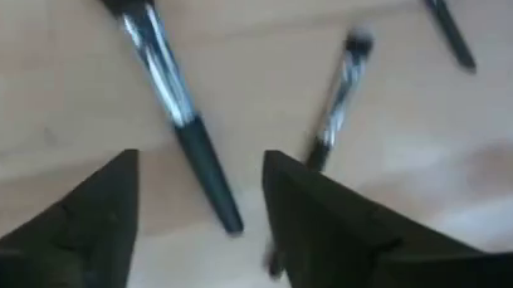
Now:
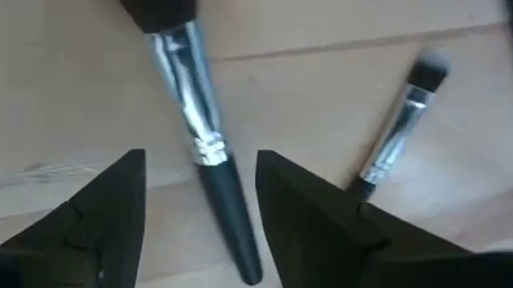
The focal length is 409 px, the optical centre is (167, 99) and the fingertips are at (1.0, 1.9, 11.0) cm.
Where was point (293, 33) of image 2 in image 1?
[238, 17]
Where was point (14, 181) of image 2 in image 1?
[32, 144]
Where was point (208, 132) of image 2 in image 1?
[176, 99]
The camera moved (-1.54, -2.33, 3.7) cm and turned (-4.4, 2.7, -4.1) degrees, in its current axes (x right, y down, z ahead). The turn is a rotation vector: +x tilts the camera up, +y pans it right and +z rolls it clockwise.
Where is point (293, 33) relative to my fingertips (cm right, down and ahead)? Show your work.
Match in image 1: (238, 17)
Lens distortion: small
Without the rotation = (238, 17) rotated by (4.4, -2.7, 4.1) degrees = (226, -11)
Parallax in x = 226 - 293 = -67 px
Pixels from centre = 226 - 167 = 59 px
Depth = (focal length * move right - pixels from centre * move ahead) / parallax = (409 * (-1.54) - 59 * 3.7) / (-67) = (-629.86 - 218.3) / (-67) = -848.16 / (-67) = 12.7 cm
Right of the camera = (x - centre x) * depth / focal length = (293 - 167) * 12.7 / 409 = 3.9 cm
Down from the camera = (y - centre y) * depth / focal length = (33 - 99) * 12.7 / 409 = -2.0 cm
From the fingertips = (right, down, depth) - fingertips = (3.9, -2.0, 12.7) - (1.0, 1.9, 11.0) = (2.9, -3.9, 1.7) cm
Would the fingertips close on that exact spot? no
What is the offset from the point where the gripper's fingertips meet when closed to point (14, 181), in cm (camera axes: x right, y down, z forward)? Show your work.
Match in image 1: (32, 144)
Lens distortion: small
Without the rotation = (32, 144) rotated by (4.4, -2.7, 4.1) degrees = (9, 102)
Parallax in y = 102 - 181 = -79 px
Pixels from centre = 102 - 99 = 3 px
Depth = (focal length * move down - pixels from centre * move ahead) / parallax = (409 * (-2.33) - 3 * 3.7) / (-79) = (-952.97 - 11.1) / (-79) = -964.07 / (-79) = 12.2 cm
Right of the camera = (x - centre x) * depth / focal length = (14 - 167) * 12.2 / 409 = -4.6 cm
Down from the camera = (y - centre y) * depth / focal length = (181 - 99) * 12.2 / 409 = 2.4 cm
From the fingertips = (right, down, depth) - fingertips = (-4.6, 2.4, 12.2) - (1.0, 1.9, 11.0) = (-5.6, 0.5, 1.2) cm
Would the fingertips close on that exact spot? no
